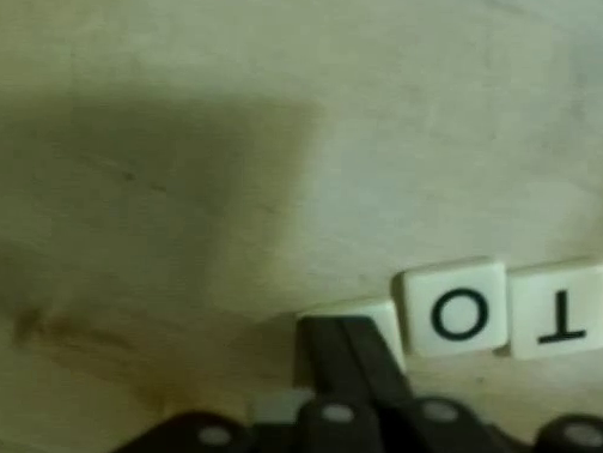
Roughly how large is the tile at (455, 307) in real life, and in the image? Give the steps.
Physical size ≈ 1.9 cm
Edges: (405, 313), (506, 301)
Size in pixels = √((506 − 405)² + (313 − 301)²) = 102 px
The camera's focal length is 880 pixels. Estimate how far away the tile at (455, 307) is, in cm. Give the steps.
Depth = focal length × physical size ÷ size in pixels = 880 × 1.9 ÷ 102 = 16.4 cm
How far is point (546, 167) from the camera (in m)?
0.158
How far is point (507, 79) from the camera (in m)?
0.150
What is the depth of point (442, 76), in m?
0.151
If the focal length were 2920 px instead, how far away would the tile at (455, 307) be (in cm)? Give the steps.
Depth = focal length × physical size ÷ size in pixels = 2920 × 1.9 ÷ 102 = 54.4 cm
